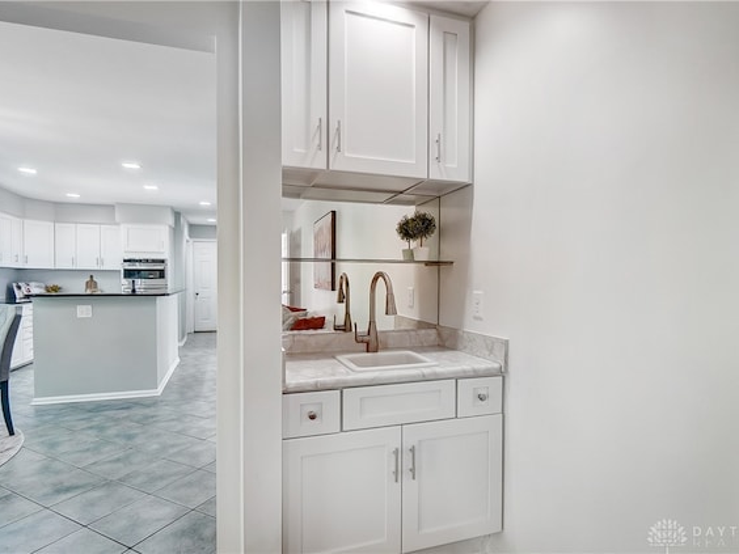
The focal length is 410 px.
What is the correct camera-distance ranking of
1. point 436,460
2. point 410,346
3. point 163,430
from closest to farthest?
point 436,460
point 410,346
point 163,430

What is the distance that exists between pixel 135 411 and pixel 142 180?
2865 mm

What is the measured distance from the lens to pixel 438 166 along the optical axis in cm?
195

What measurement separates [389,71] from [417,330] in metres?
1.31

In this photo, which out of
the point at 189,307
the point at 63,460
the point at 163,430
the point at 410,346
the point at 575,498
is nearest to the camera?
the point at 575,498

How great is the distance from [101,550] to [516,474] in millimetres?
1927

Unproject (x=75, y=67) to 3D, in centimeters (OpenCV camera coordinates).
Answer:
(-178, -127, 250)

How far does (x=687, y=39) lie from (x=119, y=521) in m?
3.05

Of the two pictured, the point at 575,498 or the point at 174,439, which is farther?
the point at 174,439

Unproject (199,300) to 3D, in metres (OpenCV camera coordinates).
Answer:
(-3.78, 0.53, 9.16)

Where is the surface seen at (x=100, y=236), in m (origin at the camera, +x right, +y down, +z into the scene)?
(-4.56, -0.69, 6.98)

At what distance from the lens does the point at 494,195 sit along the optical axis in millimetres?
1849

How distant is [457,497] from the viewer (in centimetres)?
170

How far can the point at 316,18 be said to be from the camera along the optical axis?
1754 mm

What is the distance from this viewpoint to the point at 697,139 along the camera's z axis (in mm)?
1052

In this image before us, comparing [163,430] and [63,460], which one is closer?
[63,460]

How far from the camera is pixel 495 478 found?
69.4 inches

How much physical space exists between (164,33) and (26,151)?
140 inches

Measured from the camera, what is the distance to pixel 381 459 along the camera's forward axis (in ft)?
5.26

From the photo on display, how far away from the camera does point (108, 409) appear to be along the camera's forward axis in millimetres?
3957

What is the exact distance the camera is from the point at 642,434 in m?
1.20

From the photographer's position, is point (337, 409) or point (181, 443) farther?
point (181, 443)

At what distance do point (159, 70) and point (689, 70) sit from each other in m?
2.70
